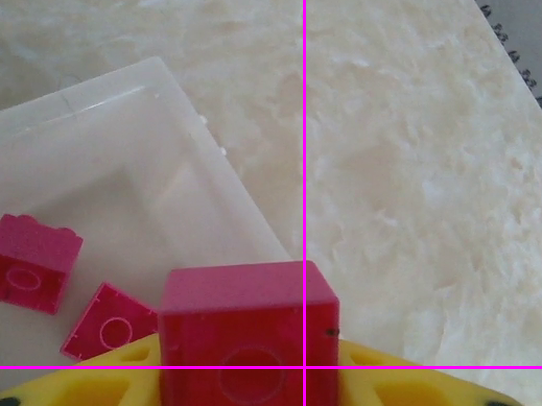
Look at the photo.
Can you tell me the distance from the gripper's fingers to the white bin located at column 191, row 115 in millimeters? 91
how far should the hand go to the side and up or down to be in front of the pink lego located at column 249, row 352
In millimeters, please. left by 0, up by 17
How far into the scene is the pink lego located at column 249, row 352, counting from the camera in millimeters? 74
